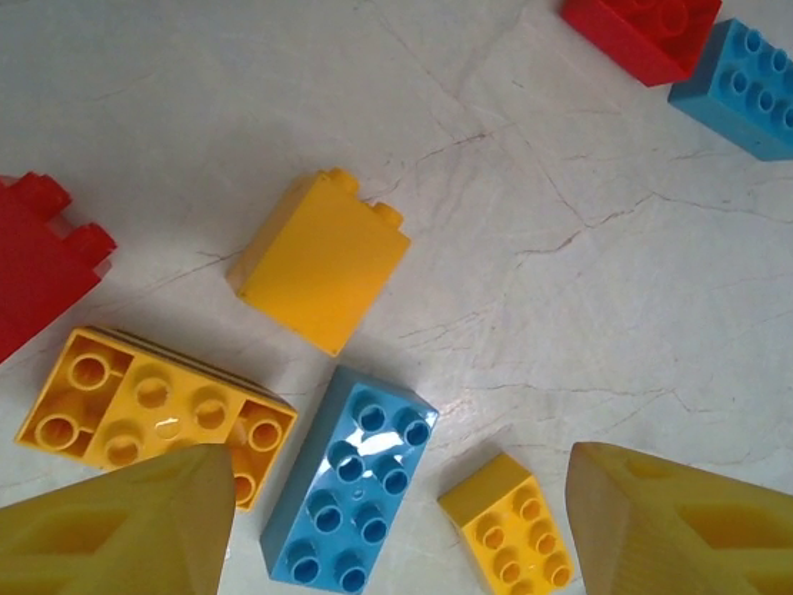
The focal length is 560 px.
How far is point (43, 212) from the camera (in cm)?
12.4
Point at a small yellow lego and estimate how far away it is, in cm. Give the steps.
Position in the image: (510, 529)
Opposite edges: (472, 556), (549, 511)
Span in the image = √((549 - 472)² + (556 - 511)²) = 89 px
Actual span ≈ 3.1 cm
Distance from the camera = focal length · actual span / span in the image = 560 · 3.1 / 89 = 19.5 cm
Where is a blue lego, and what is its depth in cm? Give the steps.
Position in the image: (352, 497)
Opposite edges: (294, 464), (397, 510)
Span in the image = √((397 - 294)² + (510 - 464)²) = 113 px
Actual span ≈ 3.5 cm
Distance from the camera = focal length · actual span / span in the image = 560 · 3.5 / 113 = 17.3 cm
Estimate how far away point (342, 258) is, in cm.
14.8
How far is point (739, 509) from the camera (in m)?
0.069
